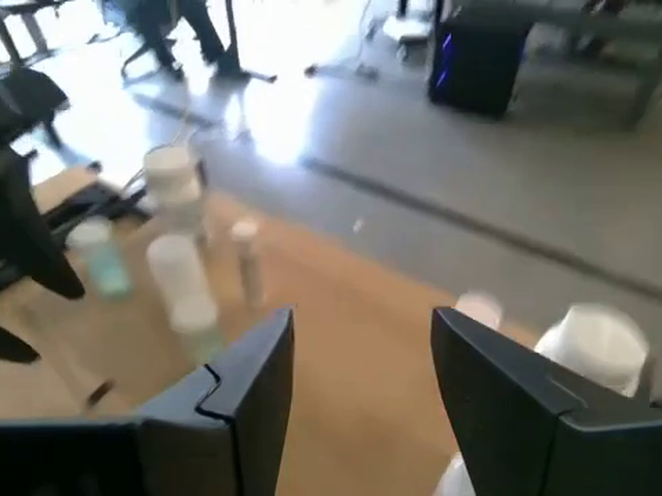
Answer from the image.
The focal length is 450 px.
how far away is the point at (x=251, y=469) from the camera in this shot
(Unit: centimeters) 6.6 cm
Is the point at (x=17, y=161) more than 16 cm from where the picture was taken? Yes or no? yes
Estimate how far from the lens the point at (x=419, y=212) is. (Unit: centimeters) 202.7 cm
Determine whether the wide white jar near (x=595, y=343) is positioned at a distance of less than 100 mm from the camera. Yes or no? no
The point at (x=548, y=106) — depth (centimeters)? 281.1 cm
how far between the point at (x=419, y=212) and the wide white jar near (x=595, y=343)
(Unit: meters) 1.836 m
